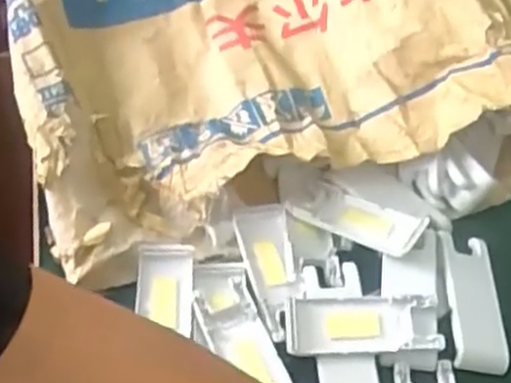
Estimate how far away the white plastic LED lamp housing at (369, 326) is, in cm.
49.5
